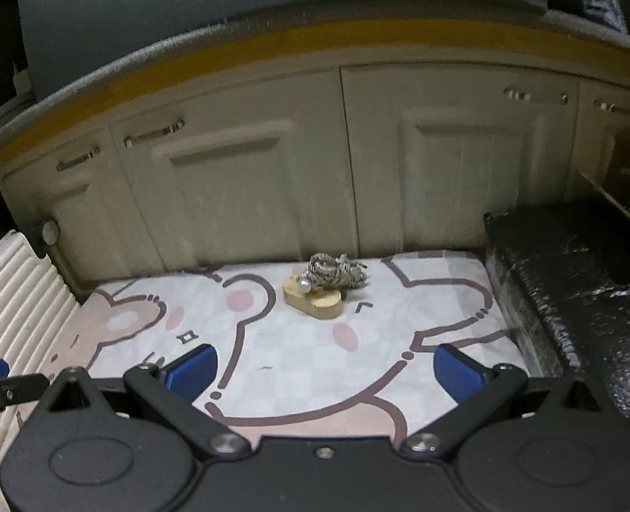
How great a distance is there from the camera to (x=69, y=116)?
344 mm

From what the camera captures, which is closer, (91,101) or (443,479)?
(443,479)

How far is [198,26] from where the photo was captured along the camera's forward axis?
0.28 m

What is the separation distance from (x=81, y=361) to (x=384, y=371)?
1.401 ft

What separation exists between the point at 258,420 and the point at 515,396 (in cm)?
27.9

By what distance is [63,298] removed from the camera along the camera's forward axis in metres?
0.48

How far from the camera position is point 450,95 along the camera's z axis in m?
0.33

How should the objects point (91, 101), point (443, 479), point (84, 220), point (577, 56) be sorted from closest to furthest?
point (443, 479)
point (577, 56)
point (91, 101)
point (84, 220)

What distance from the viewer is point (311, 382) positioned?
323 millimetres

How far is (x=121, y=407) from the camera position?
0.07 meters

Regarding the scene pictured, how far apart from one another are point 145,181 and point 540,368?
0.55 metres

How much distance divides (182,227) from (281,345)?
247 millimetres

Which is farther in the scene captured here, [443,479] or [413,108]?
[413,108]

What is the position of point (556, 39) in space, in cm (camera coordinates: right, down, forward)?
(28.2, -26.1, 25.0)

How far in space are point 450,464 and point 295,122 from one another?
38.8 centimetres

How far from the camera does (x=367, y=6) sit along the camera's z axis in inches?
10.48

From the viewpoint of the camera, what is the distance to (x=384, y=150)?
38.6cm

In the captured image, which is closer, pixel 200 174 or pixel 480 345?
pixel 480 345

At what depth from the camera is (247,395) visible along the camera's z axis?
32.0 cm

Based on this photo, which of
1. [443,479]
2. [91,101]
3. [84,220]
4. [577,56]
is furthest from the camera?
[84,220]

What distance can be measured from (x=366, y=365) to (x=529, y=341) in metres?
0.17

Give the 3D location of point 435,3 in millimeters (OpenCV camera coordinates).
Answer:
(121, -265, 253)

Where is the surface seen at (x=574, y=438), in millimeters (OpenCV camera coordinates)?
(52, 37, 43)
